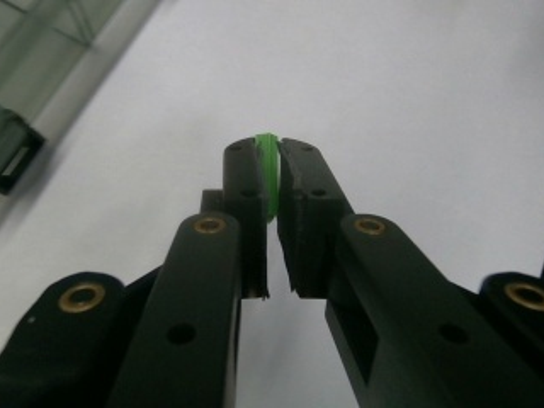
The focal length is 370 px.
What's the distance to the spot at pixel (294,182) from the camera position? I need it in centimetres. 8.8 cm from the camera.
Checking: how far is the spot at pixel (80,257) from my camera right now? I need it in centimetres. The depth is 13.7 cm.
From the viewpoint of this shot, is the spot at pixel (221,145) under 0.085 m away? no
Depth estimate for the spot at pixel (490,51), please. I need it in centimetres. Estimated at 19.7 cm.
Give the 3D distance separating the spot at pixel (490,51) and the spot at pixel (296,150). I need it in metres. About 0.153 m apart.
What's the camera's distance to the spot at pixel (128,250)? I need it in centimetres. I'd say 14.1 cm.
